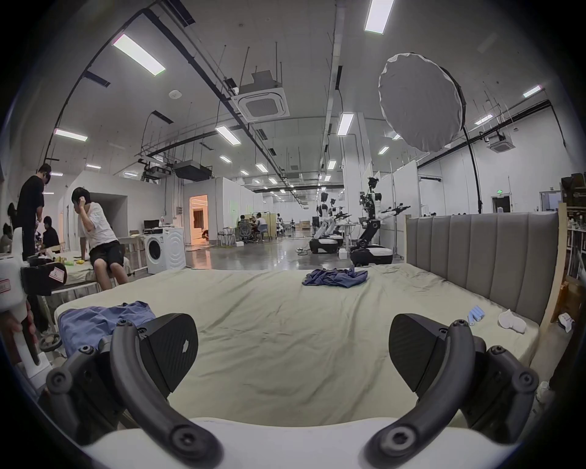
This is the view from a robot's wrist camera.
Input: distance camera the point at (201,304)
Output: That's 660mm.
Input: Give me the difference in range between the point at (209,261) and the point at (417,138), the first being farther.
Output: 2806mm.
Input: Please compare the point at (327,329) and the point at (368,126) and say which is nearer to the camera.
Output: The point at (327,329), I think.
Input: How much distance separates the camera from the point at (421,297)?
Output: 587mm from the camera.
Input: depth from camera for the point at (274,187)
Output: Looks like 8592mm.
Input: Report the point-to-point distance between the point at (417,138) and the point at (201,304).
Output: Just about 1876mm.
Input: Checking: how far is the point at (327,329) from the point at (209,261)?
Output: Looks like 4001mm.
